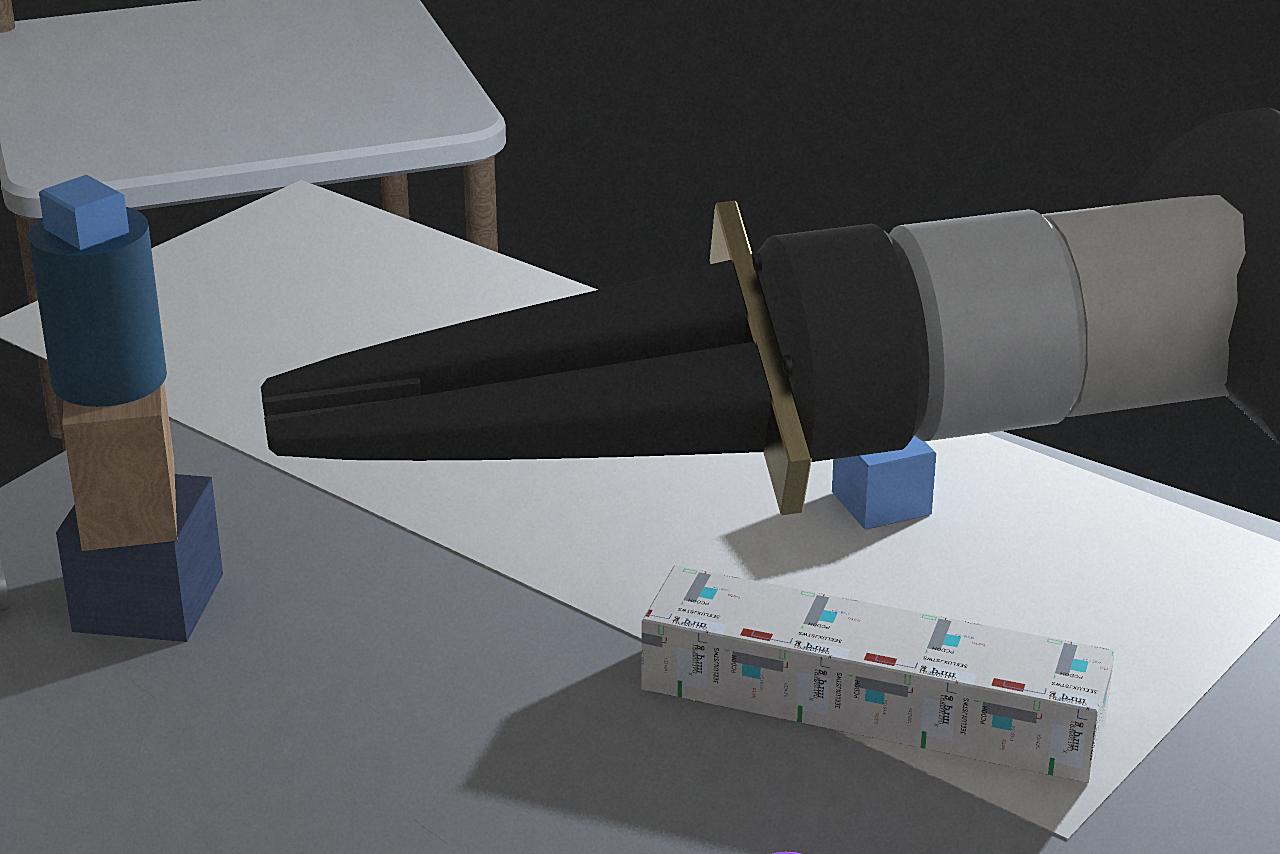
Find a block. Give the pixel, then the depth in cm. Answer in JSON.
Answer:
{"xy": [84, 212], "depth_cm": 92.3}

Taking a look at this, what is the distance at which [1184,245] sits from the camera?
580mm

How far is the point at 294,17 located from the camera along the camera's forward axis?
224.1 centimetres

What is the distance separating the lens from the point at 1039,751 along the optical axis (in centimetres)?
93.0

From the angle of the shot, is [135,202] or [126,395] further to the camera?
[135,202]

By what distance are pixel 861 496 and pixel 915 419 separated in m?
0.52

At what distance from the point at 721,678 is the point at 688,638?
0.075 feet

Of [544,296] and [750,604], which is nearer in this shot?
[750,604]

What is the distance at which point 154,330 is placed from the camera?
0.97 m

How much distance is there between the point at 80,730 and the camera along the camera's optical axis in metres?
0.96

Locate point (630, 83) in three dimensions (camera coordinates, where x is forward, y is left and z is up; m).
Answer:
(3.291, 0.014, 0.498)

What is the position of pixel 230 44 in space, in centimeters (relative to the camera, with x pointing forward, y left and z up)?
(218.0, 39.3, 36.7)

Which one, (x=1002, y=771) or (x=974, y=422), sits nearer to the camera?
(x=974, y=422)

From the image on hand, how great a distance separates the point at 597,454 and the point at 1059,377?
4.66 inches

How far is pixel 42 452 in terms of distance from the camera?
2.42 meters

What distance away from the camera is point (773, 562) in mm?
1069

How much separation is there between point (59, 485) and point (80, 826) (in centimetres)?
26.3

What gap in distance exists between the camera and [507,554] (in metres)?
1.07
